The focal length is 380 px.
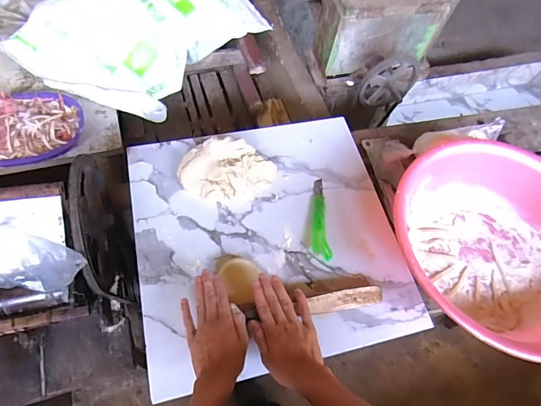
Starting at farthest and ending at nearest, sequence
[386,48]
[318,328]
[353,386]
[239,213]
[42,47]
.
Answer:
[353,386] → [386,48] → [42,47] → [239,213] → [318,328]

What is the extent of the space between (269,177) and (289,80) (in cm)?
59.7

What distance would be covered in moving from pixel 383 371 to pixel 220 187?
1.10 meters

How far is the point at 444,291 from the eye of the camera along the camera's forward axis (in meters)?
0.74

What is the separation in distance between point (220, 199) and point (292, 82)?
66.6 cm

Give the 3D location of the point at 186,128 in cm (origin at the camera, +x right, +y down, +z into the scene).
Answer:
(-29.6, -26.2, 133.1)

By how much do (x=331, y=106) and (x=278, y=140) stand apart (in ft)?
1.60

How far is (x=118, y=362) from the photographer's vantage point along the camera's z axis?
0.81 meters

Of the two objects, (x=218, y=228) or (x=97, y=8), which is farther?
(x=97, y=8)

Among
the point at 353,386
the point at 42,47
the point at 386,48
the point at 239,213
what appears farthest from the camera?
the point at 353,386

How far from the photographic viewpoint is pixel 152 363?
2.003ft

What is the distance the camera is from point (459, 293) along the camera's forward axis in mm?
737

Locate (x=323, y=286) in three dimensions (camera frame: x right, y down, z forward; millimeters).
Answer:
(99, 156, 703)

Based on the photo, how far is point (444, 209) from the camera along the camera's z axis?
828mm

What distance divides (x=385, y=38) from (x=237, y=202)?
77.0cm

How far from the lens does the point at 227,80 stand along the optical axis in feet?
4.78

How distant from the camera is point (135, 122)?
4.129ft

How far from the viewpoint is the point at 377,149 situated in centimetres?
88.5

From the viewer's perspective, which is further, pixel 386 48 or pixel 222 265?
pixel 386 48

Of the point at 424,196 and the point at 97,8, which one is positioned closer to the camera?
the point at 424,196

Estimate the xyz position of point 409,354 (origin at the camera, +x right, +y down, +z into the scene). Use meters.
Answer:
(0.559, 0.607, 1.513)

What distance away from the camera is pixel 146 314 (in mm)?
648

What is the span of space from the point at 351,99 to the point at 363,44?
0.570 feet
